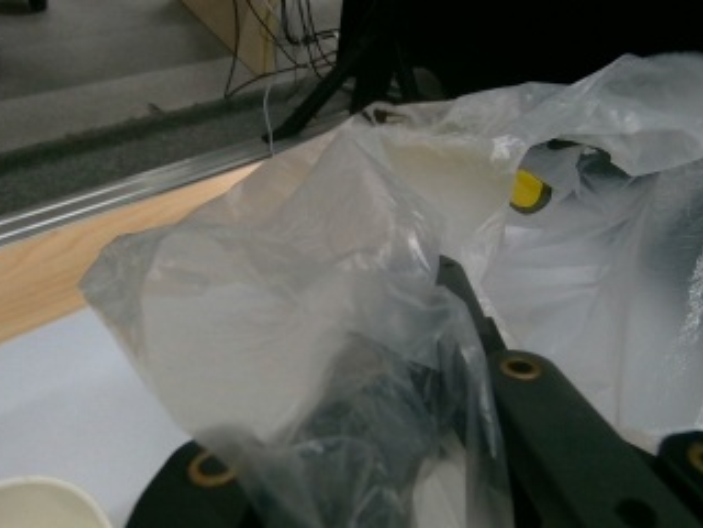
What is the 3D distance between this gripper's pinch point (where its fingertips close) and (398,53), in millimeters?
1345

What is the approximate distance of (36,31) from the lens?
1529 mm

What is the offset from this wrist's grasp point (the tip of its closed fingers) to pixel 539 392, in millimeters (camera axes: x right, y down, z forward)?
(13, 10, -49)

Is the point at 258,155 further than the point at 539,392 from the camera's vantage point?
Yes

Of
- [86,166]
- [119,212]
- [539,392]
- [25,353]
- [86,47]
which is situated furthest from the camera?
[86,47]

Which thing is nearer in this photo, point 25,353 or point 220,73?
point 25,353

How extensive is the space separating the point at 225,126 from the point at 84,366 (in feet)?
4.044

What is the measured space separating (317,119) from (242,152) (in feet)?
0.921

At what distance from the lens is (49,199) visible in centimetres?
115.5

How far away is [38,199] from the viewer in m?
1.148

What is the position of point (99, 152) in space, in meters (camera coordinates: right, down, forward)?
(-0.664, -0.294, 1.275)

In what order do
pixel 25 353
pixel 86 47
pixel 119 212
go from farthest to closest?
pixel 86 47, pixel 119 212, pixel 25 353

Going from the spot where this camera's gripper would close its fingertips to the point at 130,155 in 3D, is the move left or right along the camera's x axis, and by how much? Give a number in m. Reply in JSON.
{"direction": "left", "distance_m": 0.603}

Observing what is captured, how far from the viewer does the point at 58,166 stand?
1220 millimetres

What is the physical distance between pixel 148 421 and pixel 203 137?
1213 millimetres

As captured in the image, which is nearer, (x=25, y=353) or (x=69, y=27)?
(x=25, y=353)

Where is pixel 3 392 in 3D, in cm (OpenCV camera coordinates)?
(-21.5, 7.9, 29.9)

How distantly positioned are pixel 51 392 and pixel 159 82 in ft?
4.670

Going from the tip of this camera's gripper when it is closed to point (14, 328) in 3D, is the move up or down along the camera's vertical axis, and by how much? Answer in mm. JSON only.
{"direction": "down", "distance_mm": 38}

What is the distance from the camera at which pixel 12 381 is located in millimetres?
304

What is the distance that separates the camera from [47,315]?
1.155ft

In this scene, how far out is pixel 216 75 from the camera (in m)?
1.584

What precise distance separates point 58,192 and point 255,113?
1.993 ft

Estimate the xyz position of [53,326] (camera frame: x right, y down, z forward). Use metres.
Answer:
(-0.203, 0.043, 0.330)

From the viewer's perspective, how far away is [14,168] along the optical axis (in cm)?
118.7

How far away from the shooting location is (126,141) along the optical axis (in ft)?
4.318

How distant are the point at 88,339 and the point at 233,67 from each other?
1506 mm
